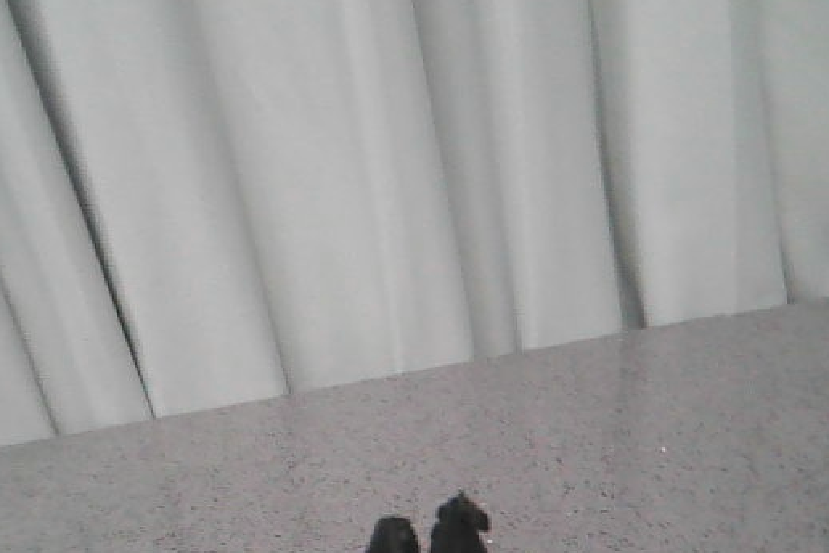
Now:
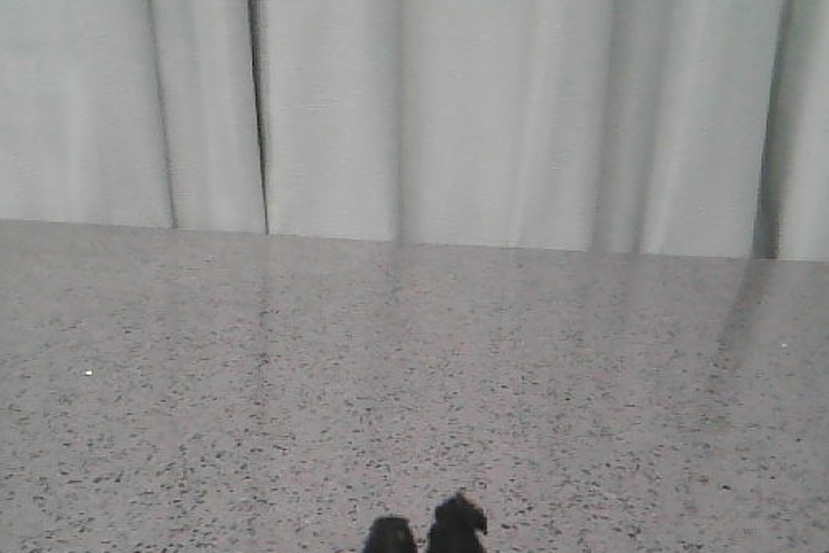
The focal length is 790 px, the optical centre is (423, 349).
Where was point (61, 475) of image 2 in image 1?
out of view
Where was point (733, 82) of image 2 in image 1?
[566, 181]
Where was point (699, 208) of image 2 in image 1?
[565, 297]
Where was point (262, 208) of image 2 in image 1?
[143, 395]
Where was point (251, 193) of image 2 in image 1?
[128, 385]
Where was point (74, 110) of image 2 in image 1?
out of view
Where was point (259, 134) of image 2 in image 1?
[123, 326]
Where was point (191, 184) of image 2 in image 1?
[65, 389]
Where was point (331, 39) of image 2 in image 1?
[174, 225]
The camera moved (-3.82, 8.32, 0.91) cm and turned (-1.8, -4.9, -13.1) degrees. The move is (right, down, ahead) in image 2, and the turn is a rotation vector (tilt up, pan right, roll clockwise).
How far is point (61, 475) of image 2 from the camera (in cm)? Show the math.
Same point in image 1: out of view, so can't triangulate
Depth ≈ 30.0 cm
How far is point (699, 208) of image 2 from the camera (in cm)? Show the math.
Same point in image 1: (565, 297)
Lens distortion: small
Corrected for the turn = (565, 297) rotated by (1.8, 4.9, 13.1) degrees = (647, 313)
Parallax in y = 313 - 208 = 105 px
Pixels from centre = 313 - 349 = -36 px
Depth = (focal length · move down - pixels from centre · move ahead) / parallax = (790 · 8.32 - (-36) · 0.91) / 105 = (6572.8 - (-32.76)) / 105 = 6605.56 / 105 = 62.9 cm
